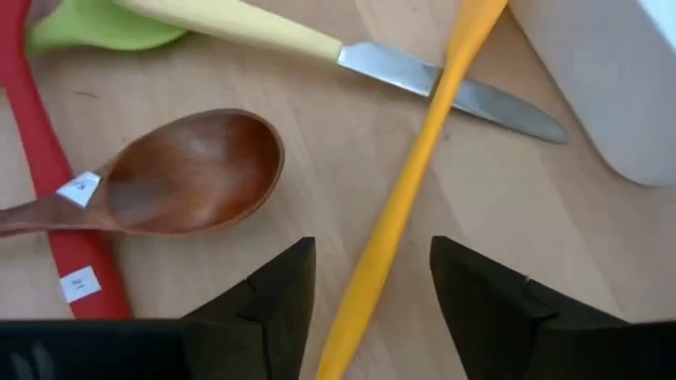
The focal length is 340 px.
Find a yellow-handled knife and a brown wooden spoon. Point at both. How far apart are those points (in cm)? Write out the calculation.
Yellow-handled knife: at (316, 42), depth ≈ 14.2 cm
Brown wooden spoon: at (186, 173), depth ≈ 11.8 cm
Difference across the image ≈ 7.1 cm
Depth difference = 14.2 − 11.8 = 2.4 cm
Total distance = √(difference across the image² + depth difference²) = √(7.1² + 2.4²) = 7.5 cm
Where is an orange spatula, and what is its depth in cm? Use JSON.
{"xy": [407, 181], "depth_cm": 13.3}
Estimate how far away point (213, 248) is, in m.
0.142
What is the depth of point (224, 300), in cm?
6.5
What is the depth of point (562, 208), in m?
0.146
